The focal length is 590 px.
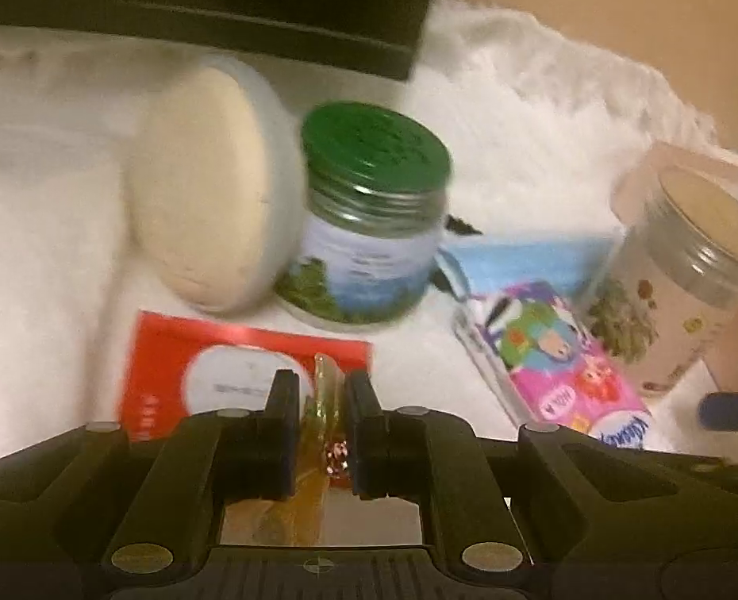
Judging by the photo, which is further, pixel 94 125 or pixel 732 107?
pixel 732 107

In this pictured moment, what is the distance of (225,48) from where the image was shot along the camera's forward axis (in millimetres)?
256

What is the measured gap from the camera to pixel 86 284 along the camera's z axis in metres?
0.222

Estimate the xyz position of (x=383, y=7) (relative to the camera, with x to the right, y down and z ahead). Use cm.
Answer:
(0.9, -13.9, 25.9)

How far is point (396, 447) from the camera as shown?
102mm

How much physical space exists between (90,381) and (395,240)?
0.133 meters

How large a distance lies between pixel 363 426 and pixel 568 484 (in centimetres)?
4.1

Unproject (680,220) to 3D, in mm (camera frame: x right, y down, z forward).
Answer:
(133, -31, 226)

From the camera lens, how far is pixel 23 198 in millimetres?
224

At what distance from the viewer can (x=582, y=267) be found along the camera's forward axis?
0.347 metres

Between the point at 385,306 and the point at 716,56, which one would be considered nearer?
the point at 385,306

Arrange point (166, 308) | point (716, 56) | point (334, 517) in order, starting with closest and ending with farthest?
point (334, 517)
point (166, 308)
point (716, 56)

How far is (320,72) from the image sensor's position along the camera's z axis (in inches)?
12.30

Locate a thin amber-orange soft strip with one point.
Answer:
(324,409)

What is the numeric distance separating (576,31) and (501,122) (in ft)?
0.425

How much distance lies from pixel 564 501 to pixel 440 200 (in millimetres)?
181

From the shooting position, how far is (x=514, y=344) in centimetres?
25.1

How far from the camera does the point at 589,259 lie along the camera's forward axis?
1.165 feet
